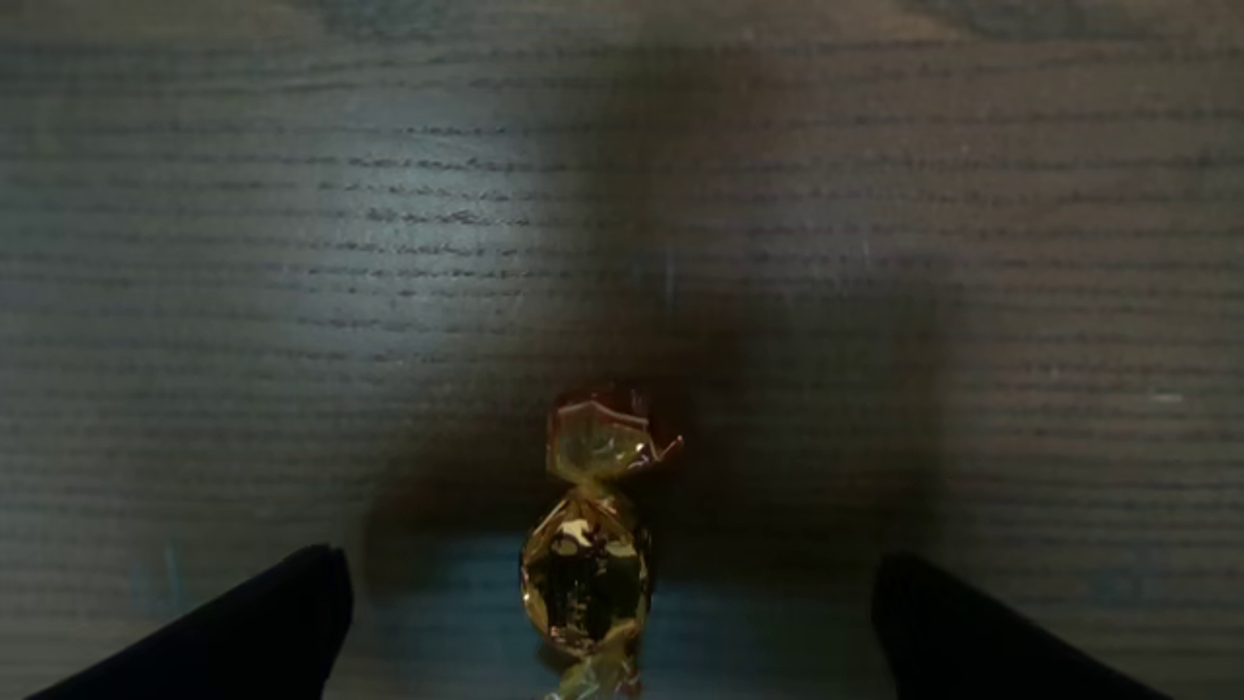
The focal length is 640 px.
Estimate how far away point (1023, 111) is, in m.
0.10
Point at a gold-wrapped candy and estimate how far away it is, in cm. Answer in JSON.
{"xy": [586, 572], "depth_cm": 9.3}
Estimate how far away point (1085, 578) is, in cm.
10.8
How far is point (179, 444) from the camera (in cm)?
10.5
